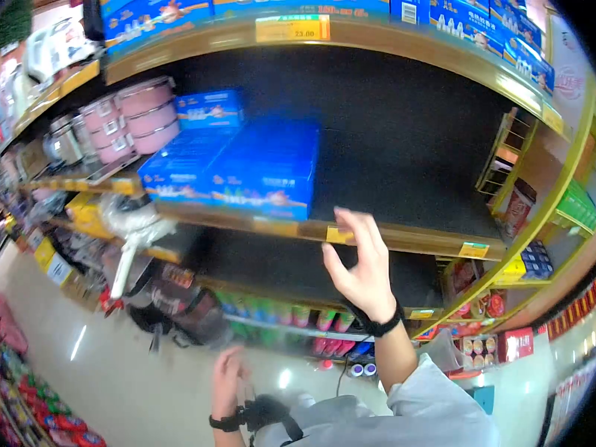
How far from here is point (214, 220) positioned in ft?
1.585

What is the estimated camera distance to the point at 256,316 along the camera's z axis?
0.952 m

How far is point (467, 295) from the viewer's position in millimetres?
627

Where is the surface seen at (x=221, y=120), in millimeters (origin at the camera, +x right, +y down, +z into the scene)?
(-185, -257, 504)

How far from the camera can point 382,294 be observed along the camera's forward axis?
0.279 meters

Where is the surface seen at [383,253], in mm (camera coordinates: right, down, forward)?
(113, 40, 287)

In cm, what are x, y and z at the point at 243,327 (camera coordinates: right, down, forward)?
(-28.3, 56.0, 111.0)

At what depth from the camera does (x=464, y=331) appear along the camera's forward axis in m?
1.012

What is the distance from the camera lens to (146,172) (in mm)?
414

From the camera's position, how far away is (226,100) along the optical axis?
0.477 meters

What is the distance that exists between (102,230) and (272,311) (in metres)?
0.721

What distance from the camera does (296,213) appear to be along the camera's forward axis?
1.401 feet

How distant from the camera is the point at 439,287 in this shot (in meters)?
0.726
